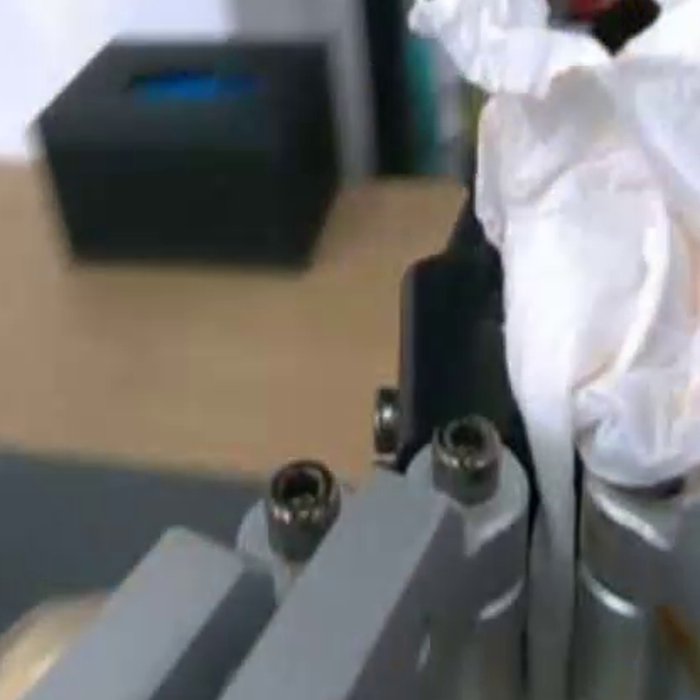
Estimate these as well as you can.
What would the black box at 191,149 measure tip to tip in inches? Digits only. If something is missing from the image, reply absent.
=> 8.8
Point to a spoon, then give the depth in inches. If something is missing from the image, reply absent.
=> absent
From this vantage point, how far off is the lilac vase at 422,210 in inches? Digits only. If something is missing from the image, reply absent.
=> absent
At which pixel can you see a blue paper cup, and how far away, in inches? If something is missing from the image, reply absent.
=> absent
